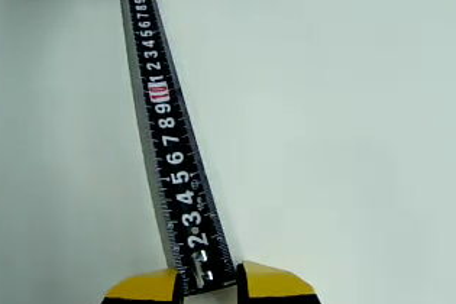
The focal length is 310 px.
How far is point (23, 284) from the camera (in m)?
0.122
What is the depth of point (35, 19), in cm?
22.7
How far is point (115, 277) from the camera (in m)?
0.126
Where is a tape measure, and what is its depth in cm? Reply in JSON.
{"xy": [187, 216], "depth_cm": 13.2}
